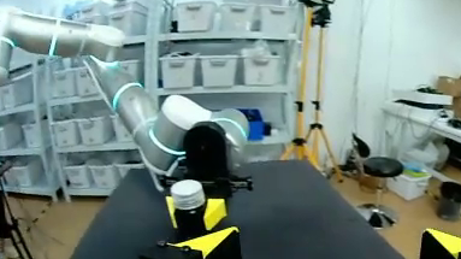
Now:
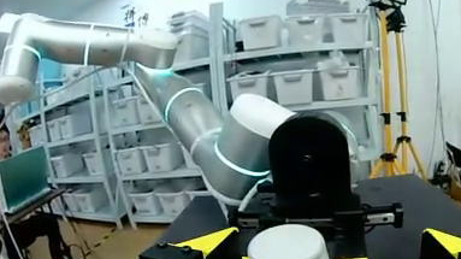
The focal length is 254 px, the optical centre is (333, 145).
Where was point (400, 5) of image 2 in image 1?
[328, 3]
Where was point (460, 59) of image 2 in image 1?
[382, 57]
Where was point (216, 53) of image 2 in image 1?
[152, 32]
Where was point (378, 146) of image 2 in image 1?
[291, 131]
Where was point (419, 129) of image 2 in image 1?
[332, 118]
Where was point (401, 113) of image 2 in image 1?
[316, 102]
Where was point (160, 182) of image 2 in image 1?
[92, 155]
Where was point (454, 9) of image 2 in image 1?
[385, 9]
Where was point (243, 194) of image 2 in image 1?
[168, 167]
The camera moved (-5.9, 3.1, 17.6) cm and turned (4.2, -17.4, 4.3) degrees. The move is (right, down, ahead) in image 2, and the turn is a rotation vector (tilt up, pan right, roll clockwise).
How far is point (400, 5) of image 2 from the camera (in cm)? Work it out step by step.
In image 1: (328, 3)
Lens distortion: too large to triangulate
Depth ~ 155.1 cm
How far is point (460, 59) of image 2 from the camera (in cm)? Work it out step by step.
In image 1: (382, 57)
Lens distortion: too large to triangulate
Depth ~ 235.1 cm
